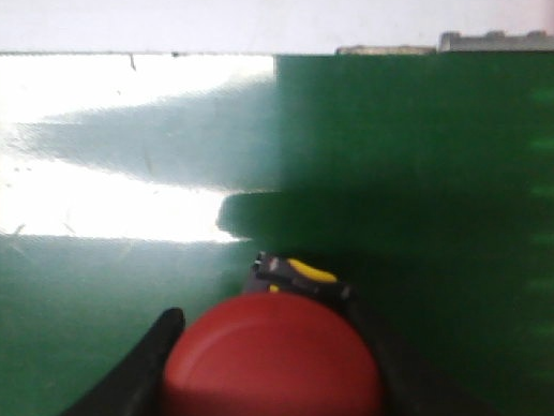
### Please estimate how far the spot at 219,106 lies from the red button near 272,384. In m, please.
0.115 m

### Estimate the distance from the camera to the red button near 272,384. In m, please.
0.078 m

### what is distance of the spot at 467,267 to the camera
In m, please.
0.174 m

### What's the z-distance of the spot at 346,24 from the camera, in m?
0.246 m

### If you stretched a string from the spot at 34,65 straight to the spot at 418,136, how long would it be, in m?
0.129 m

